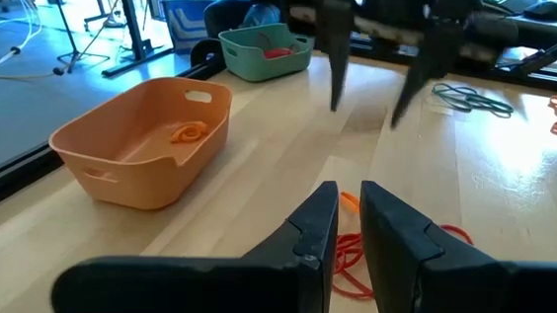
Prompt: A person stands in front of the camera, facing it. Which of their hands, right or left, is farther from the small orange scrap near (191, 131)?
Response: Left

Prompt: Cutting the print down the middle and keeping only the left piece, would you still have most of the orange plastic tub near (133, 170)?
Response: Yes

